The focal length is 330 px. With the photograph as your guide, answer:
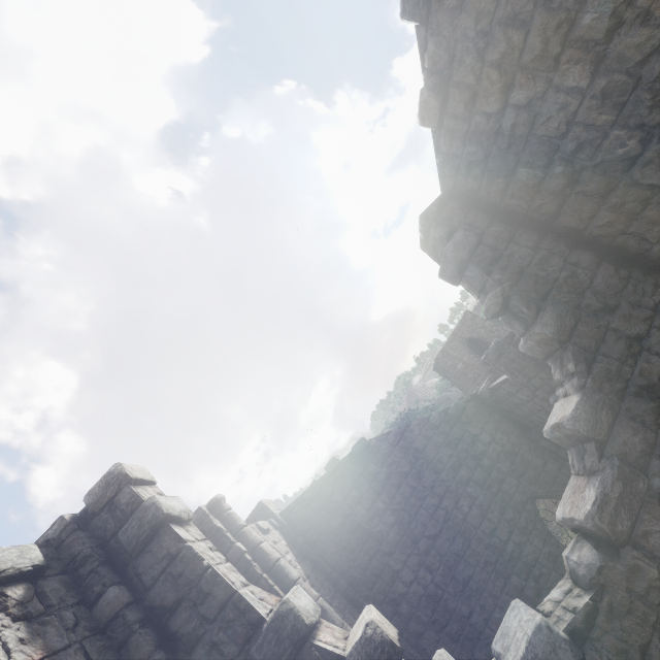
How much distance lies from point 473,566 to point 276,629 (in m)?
10.2

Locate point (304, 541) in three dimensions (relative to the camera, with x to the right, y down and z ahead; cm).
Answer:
(-93, 777, 1210)

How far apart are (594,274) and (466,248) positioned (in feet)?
6.82

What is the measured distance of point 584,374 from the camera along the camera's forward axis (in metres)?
4.79

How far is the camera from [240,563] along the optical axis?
783 cm

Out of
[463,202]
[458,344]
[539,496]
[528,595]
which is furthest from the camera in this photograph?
[458,344]

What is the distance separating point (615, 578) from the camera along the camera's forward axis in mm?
3688

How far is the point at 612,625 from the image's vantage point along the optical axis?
139 inches

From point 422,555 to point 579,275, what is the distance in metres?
10.7

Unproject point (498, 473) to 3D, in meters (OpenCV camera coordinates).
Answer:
(6.33, 5.40, 12.40)

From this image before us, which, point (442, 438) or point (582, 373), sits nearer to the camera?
point (582, 373)

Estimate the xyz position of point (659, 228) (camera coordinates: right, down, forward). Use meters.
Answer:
(4.94, -1.52, 4.95)

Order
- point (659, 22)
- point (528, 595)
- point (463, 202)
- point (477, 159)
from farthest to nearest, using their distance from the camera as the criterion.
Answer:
1. point (528, 595)
2. point (463, 202)
3. point (477, 159)
4. point (659, 22)

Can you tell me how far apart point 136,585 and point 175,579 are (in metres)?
0.56

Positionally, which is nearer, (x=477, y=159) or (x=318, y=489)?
(x=477, y=159)

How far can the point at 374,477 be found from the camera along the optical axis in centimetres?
1295

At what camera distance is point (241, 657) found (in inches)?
155

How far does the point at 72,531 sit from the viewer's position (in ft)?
15.3

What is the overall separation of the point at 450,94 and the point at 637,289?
4.36 meters

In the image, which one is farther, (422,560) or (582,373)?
(422,560)

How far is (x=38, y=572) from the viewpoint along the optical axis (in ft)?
13.1

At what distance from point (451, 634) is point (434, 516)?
3308 millimetres

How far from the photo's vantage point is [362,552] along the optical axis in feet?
39.0
